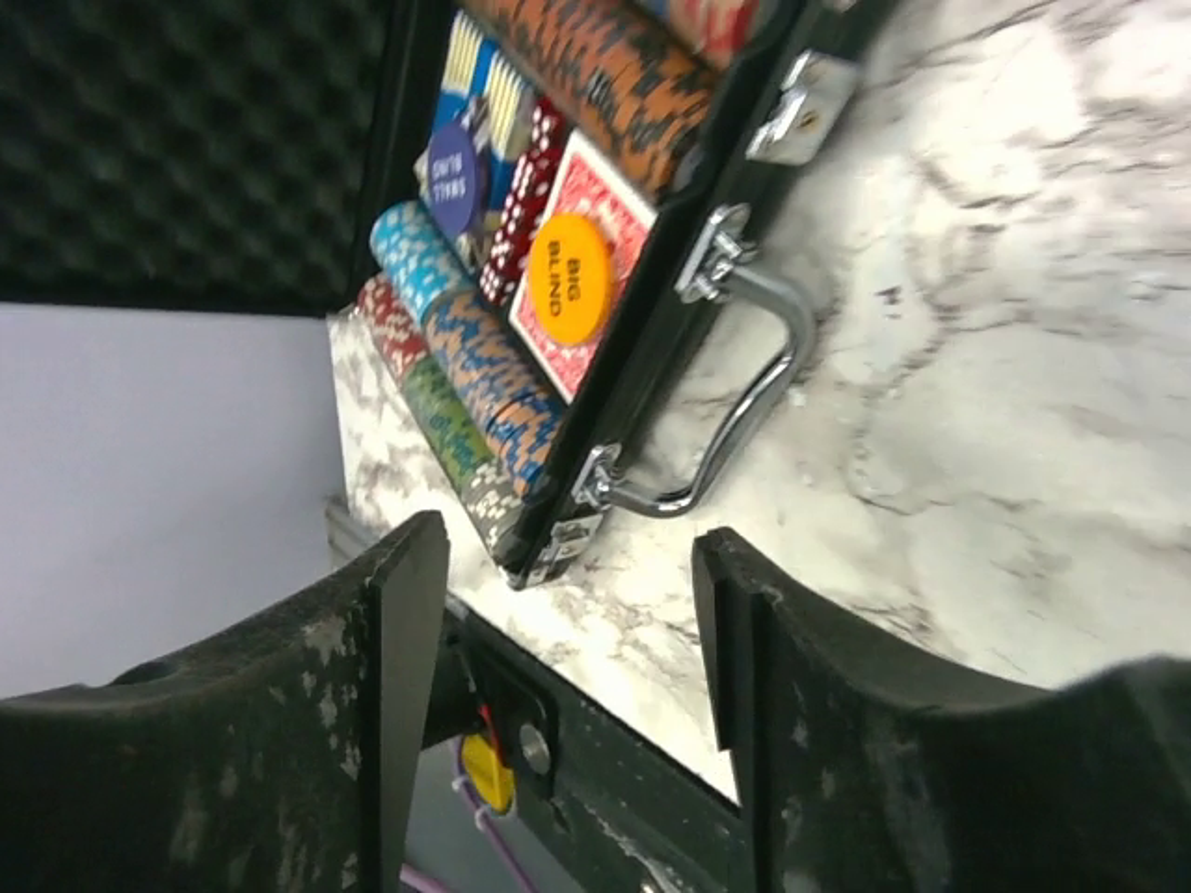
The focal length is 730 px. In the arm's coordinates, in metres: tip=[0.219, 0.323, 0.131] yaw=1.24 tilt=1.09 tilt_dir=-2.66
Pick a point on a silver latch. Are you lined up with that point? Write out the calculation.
Silver latch: at (821, 82)
Spot straight below the gripper: (903, 463)
Gap right in the picture: about -0.013 m
Gap up in the picture: about 0.102 m
Picture right, in the arm's axes = (cos(yaw), sin(yaw)) = (cos(1.24), sin(1.24)) = (0.325, 0.946)
Picture up, in the arm's axes = (-sin(yaw), cos(yaw)) = (-0.946, 0.325)
Move = gap right * picture right + gap up * picture up = -0.013 * (0.325, 0.946) + 0.102 * (-0.946, 0.325) = (-0.101, 0.021) m
New position = tip + move = (0.219, 0.323) + (-0.101, 0.021) = (0.118, 0.344) m
Distance to move = sqrt((-0.101)^2 + 0.021^2) = 0.103 m
Lined up (within 0.02 m)? 0.103 >= 0.02, so no
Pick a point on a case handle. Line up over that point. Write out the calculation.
Case handle: at (717, 274)
Spot straight below the gripper: (903, 463)
Gap right in the picture: about -0.044 m
Gap up in the picture: about 0.055 m
Picture right, in the arm's axes = (cos(yaw), sin(yaw)) = (cos(1.24), sin(1.24)) = (0.325, 0.946)
Picture up, in the arm's axes = (-sin(yaw), cos(yaw)) = (-0.946, 0.325)
Move = gap right * picture right + gap up * picture up = -0.044 * (0.325, 0.946) + 0.055 * (-0.946, 0.325) = (-0.066, -0.024) m
New position = tip + move = (0.219, 0.323) + (-0.066, -0.024) = (0.153, 0.299) m
Distance to move = sqrt((-0.066)^2 + (-0.024)^2) = 0.070 m
Lined up before the move (within 0.02 m)? 0.070 >= 0.02, so no
